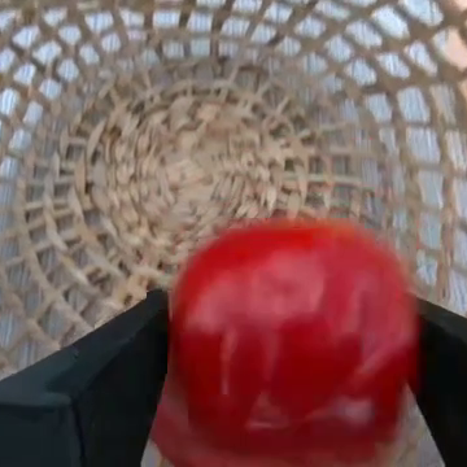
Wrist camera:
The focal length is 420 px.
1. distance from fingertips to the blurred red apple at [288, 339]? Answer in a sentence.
From the end effector fingertips to the blurred red apple at [288, 339] it is 2.8 centimetres.
